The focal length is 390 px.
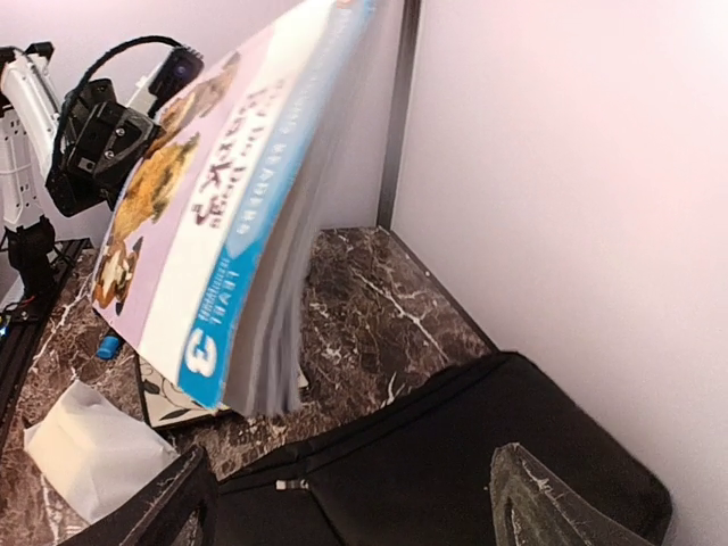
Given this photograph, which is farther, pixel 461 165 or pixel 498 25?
pixel 461 165

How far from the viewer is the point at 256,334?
0.089m

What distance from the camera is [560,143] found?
17.81 inches

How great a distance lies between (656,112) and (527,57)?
0.760ft

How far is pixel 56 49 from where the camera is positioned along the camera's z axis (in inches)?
20.67

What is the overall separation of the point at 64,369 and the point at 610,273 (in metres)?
0.732

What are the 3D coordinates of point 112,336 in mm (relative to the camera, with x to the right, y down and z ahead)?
(-356, 92, 495)

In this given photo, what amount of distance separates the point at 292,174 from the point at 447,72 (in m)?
0.708

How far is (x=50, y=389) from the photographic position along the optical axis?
1.313 feet

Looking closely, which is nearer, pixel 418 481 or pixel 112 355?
pixel 418 481

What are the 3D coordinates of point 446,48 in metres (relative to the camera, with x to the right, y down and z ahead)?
(0.180, -0.437, 0.658)

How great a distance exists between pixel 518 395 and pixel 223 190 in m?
0.385

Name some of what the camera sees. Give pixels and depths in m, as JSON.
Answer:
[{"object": "bag", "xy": [455, 466], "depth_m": 0.330}, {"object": "book", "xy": [211, 216], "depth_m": 0.113}]

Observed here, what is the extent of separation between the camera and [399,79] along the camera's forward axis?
81.0 centimetres

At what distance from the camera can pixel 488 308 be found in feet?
2.079

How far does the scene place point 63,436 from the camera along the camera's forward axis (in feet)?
0.941

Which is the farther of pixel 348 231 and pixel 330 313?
pixel 348 231

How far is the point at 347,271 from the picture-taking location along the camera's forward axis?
0.746 m
